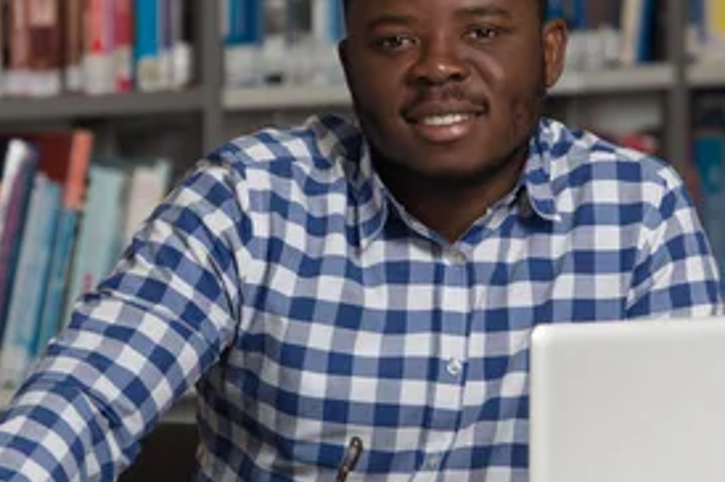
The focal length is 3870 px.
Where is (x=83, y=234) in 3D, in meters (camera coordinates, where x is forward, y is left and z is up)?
(5.04, 0.36, 0.01)

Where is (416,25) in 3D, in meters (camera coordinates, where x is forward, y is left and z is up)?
(3.33, -0.05, 0.18)

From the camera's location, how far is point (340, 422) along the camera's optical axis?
3.30m

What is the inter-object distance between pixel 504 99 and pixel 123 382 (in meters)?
0.46

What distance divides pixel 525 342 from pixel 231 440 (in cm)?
27

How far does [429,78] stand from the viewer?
10.8 feet

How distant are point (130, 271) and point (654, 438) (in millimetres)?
782

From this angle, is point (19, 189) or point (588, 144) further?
point (19, 189)

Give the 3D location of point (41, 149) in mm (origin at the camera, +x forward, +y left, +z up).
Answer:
(5069, 419, 119)

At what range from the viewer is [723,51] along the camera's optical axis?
592 centimetres

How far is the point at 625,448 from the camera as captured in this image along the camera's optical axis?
2525mm

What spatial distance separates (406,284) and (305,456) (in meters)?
0.17

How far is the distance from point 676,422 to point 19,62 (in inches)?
102

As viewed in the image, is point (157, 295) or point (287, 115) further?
point (287, 115)

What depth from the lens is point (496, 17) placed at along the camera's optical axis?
3.36m

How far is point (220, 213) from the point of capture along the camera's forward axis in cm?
328

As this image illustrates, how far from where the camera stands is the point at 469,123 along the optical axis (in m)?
3.31

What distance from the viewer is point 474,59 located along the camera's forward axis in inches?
131

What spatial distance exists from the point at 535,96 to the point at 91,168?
5.83 feet

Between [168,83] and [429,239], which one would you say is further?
[168,83]

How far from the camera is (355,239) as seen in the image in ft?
11.0
